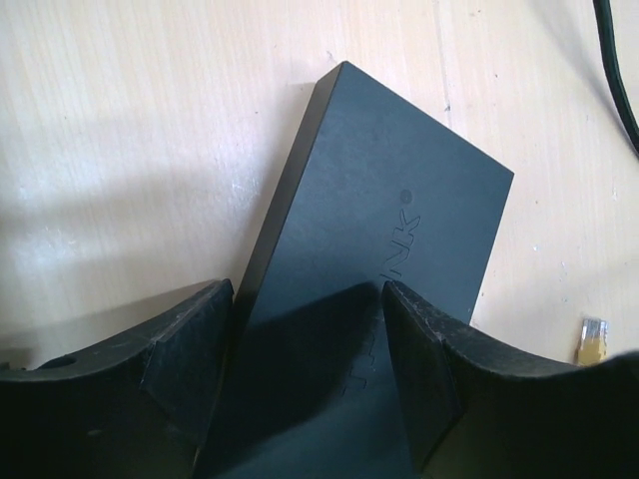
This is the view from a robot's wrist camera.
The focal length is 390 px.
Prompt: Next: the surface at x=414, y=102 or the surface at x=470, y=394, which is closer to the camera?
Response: the surface at x=470, y=394

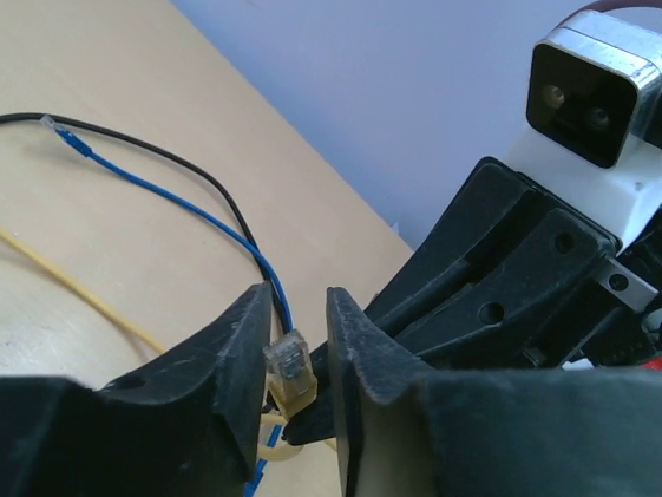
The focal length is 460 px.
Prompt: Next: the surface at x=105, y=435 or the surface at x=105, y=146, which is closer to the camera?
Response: the surface at x=105, y=435

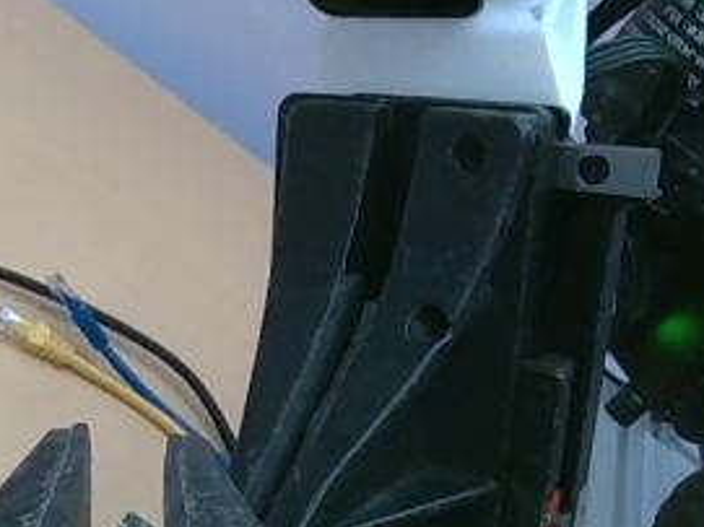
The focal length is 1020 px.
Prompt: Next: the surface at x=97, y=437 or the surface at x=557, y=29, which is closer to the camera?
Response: the surface at x=557, y=29

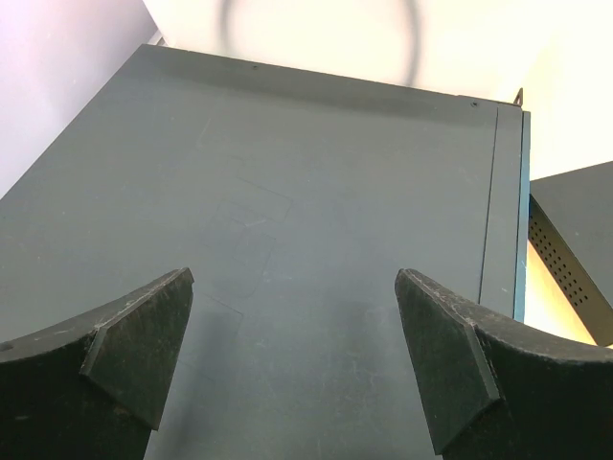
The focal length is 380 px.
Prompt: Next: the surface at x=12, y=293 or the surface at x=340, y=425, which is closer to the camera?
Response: the surface at x=340, y=425

